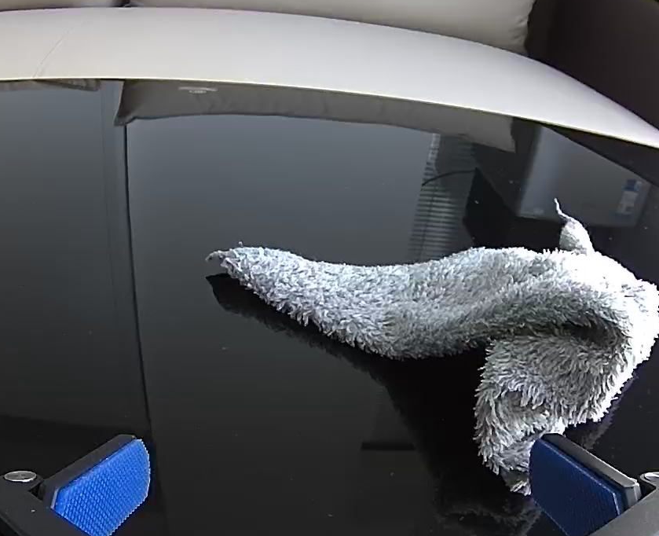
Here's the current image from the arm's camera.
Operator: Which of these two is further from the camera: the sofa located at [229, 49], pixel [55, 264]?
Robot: sofa located at [229, 49]
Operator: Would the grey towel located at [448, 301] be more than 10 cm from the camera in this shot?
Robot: Yes
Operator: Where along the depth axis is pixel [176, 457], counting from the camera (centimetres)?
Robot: 19.2
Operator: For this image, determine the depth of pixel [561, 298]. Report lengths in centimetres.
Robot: 19.4
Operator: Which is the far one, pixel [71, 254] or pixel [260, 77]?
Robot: pixel [260, 77]
